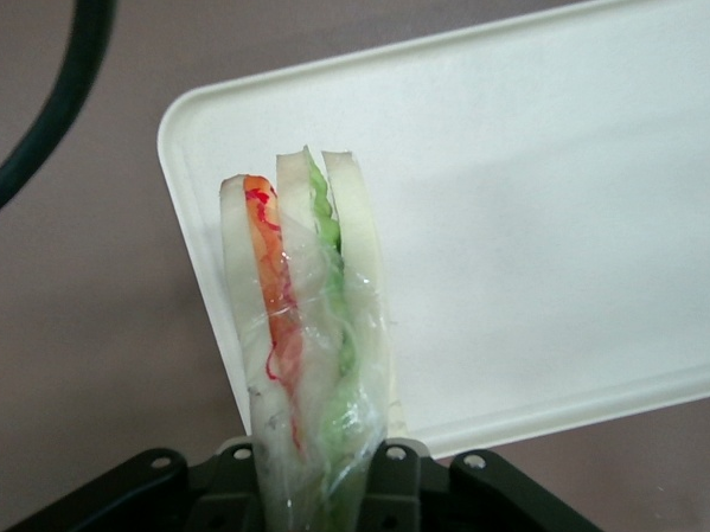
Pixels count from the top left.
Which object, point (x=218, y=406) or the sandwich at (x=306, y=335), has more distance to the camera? Point (x=218, y=406) is more distant.
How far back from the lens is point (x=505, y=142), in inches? Depth: 11.1 inches.
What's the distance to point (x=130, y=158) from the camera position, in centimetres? I'd estimate 28.0 centimetres.
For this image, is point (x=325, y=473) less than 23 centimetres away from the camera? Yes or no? yes
